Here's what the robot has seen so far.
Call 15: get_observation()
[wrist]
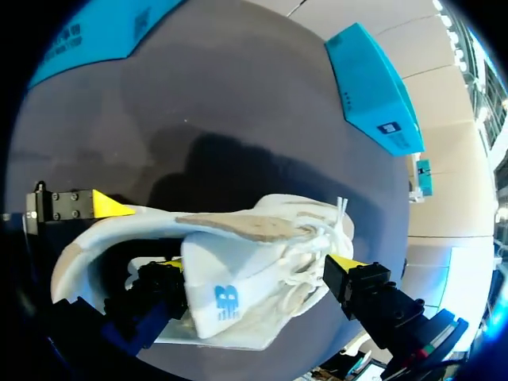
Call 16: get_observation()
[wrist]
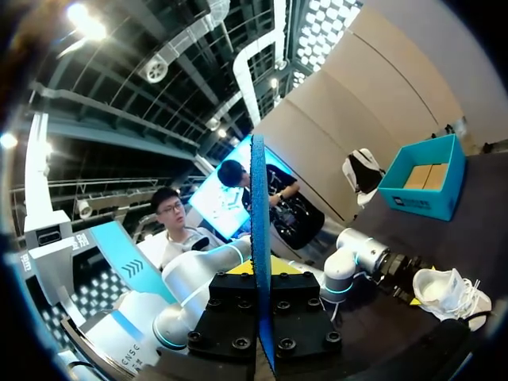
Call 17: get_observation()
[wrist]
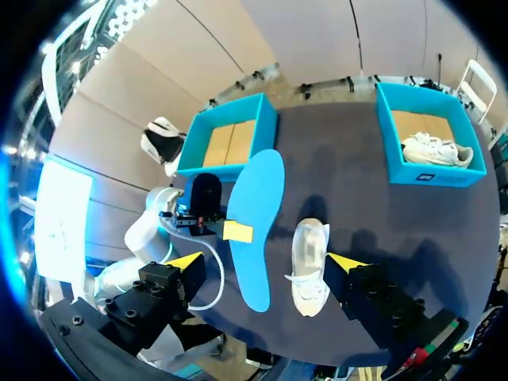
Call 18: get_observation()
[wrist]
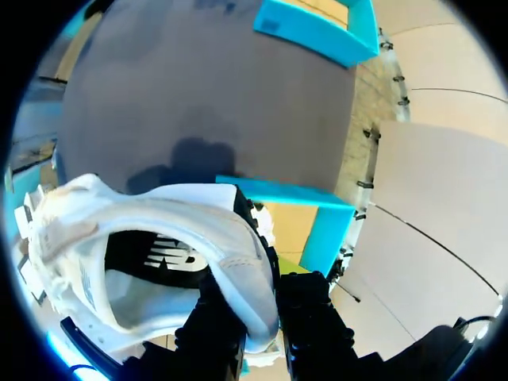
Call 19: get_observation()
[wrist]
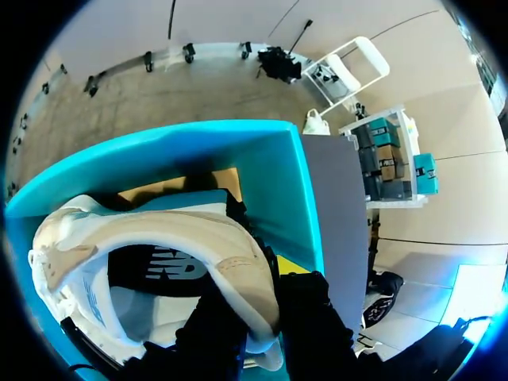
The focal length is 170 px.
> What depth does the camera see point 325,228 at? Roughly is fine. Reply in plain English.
Its depth is about 12 inches.
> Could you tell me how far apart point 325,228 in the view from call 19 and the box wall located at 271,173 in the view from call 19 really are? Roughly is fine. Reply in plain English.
approx 9 inches
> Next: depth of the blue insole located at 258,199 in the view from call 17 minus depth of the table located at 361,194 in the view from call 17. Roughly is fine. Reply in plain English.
Roughly -8 inches.
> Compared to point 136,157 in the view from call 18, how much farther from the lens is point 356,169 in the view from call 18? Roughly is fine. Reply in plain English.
Around 43 inches deeper.
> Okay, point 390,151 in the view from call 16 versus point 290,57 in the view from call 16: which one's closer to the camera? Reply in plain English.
The closer one is point 390,151 in the view from call 16.
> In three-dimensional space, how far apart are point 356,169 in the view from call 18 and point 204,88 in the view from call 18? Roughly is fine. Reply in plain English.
Somewhere around 59 inches.
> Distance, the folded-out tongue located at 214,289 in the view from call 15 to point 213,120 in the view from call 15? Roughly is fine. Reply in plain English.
7 inches
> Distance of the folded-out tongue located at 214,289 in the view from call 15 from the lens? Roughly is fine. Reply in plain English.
I'd say 3 inches.
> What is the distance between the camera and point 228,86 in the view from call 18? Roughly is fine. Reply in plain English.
13 inches, roughly.
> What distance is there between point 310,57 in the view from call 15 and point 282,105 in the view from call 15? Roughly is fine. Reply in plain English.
Looks like 8 inches.
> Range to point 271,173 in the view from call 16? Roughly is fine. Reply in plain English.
Approximately 54 inches.
